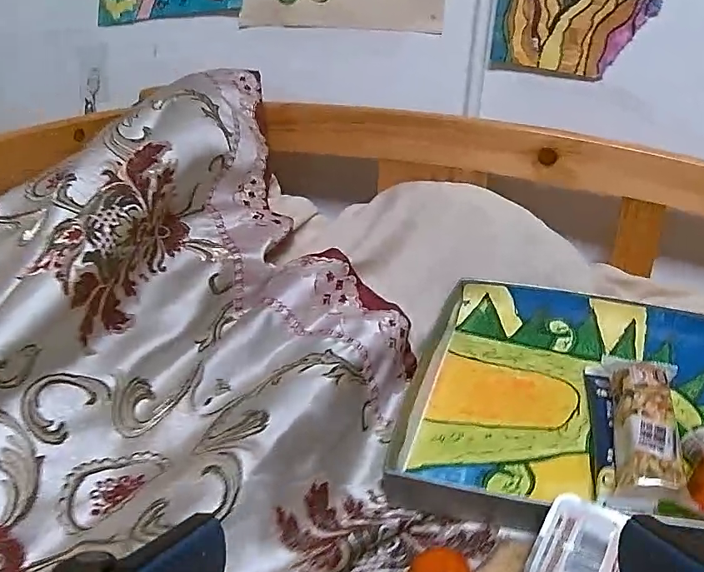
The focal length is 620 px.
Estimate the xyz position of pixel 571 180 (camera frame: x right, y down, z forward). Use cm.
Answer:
(22.0, -11.2, 59.5)

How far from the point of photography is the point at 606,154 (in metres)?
0.574

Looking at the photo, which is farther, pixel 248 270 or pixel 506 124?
pixel 506 124

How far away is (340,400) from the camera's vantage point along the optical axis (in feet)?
1.348

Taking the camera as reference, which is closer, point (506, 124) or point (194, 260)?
point (194, 260)

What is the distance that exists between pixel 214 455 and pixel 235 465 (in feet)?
0.049

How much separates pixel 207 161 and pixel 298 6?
11.54 inches

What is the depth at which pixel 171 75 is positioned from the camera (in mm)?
782

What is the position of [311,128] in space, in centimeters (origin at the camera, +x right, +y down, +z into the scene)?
(-4.8, -17.7, 67.8)

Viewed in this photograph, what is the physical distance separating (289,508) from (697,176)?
0.497 m

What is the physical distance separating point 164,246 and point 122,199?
0.289 ft

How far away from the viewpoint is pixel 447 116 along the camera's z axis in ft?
2.052

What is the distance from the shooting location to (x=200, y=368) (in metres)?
0.429

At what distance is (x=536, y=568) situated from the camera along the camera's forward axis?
0.941 feet

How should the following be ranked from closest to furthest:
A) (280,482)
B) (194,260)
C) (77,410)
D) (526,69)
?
1. (280,482)
2. (77,410)
3. (194,260)
4. (526,69)

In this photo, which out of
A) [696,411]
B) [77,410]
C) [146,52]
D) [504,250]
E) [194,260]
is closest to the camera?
[77,410]

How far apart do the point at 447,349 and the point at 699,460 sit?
0.229 meters

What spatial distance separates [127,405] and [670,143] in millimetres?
592

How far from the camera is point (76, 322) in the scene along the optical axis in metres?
0.384

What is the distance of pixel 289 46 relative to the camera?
717mm

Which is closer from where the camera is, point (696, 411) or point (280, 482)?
point (280, 482)

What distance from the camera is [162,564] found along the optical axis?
0.108 meters

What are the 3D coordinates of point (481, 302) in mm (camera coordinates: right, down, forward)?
(117, 14, 554)
